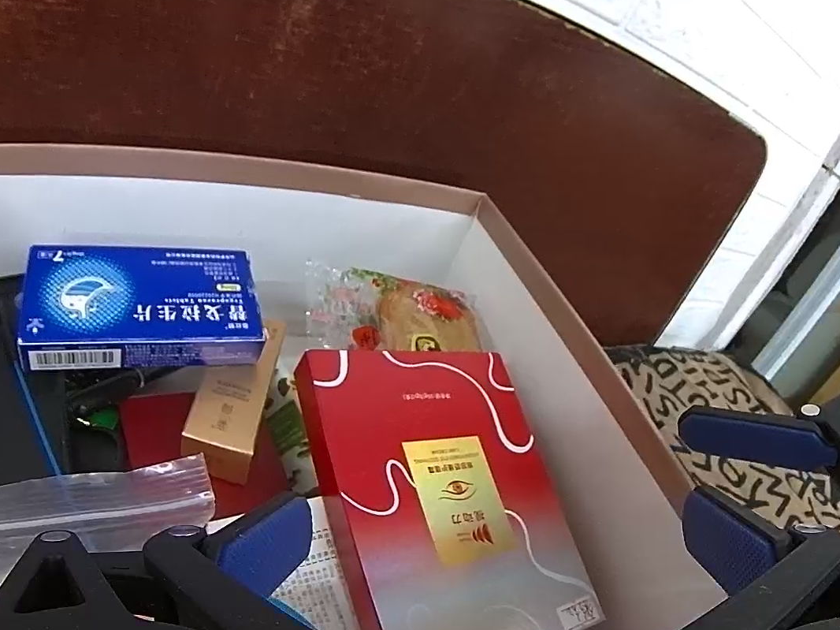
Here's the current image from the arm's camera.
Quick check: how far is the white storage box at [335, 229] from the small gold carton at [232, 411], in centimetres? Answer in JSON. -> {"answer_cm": 11.7}
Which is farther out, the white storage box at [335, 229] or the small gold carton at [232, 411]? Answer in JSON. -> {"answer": "white storage box"}
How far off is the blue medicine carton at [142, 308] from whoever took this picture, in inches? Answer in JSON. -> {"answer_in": 8.3}
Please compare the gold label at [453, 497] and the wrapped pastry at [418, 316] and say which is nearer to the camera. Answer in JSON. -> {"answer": "gold label"}
